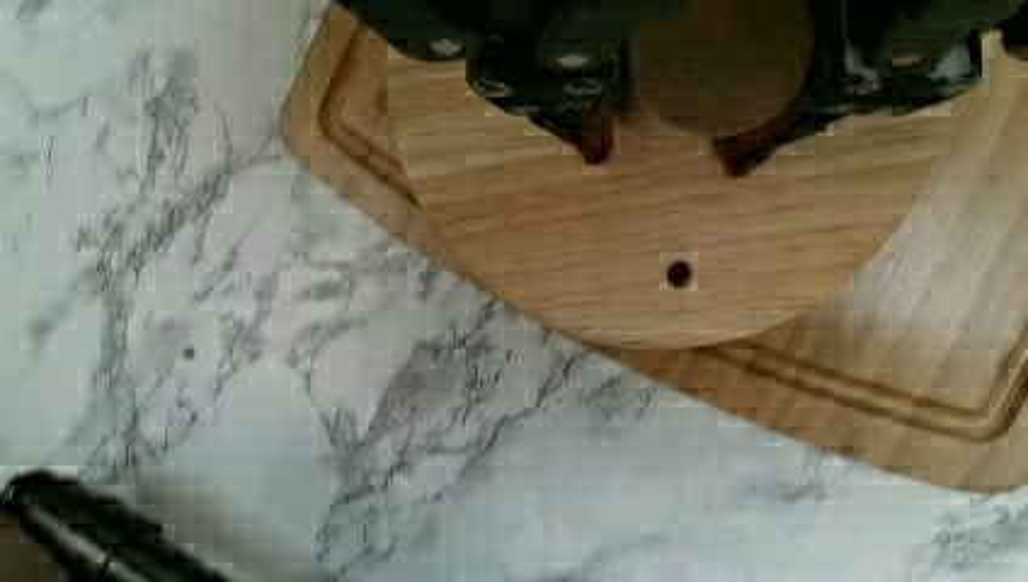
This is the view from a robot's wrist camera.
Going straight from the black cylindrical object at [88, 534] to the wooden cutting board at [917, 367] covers 270mm.
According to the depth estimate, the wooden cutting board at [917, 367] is 240mm from the camera.
